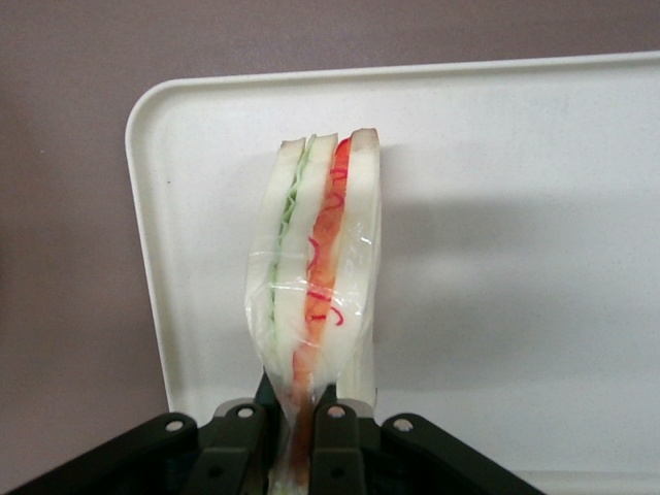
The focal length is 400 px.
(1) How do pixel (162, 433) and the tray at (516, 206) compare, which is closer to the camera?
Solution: pixel (162, 433)
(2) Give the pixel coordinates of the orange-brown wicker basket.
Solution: not in frame
